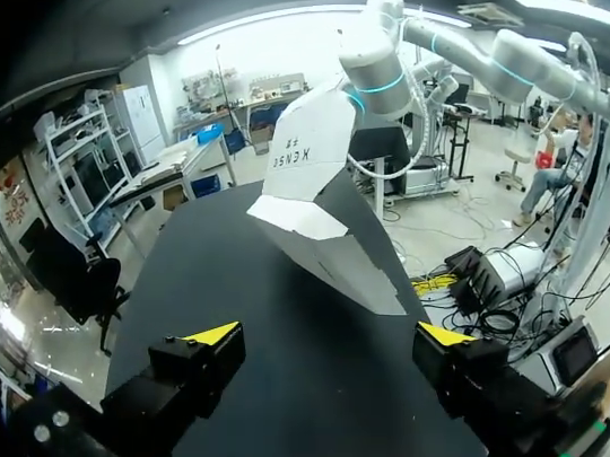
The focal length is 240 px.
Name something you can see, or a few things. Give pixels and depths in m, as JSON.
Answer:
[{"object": "box", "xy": [304, 217], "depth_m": 0.238}]

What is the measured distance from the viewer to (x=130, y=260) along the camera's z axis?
2031 mm

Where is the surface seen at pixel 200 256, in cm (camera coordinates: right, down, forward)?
(-28.2, 7.1, 59.3)

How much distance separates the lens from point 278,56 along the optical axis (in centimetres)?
353.6

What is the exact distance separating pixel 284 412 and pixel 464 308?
1.04m

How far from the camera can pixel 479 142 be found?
2796 millimetres

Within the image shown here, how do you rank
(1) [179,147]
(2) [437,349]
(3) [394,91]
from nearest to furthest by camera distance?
1. (2) [437,349]
2. (3) [394,91]
3. (1) [179,147]

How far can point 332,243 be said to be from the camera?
20.0 cm

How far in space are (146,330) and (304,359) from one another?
384 mm

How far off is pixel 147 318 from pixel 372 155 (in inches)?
51.44

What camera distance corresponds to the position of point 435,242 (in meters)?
1.47

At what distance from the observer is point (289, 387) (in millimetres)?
300

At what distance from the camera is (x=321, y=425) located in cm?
24.5

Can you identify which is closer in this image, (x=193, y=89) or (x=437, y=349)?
(x=437, y=349)

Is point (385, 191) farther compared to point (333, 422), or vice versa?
point (385, 191)

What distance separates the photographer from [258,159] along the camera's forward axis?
3.33m

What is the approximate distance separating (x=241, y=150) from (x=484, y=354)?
428.5 cm

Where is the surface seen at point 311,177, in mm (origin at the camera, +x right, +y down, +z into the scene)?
(6, -56, 257)
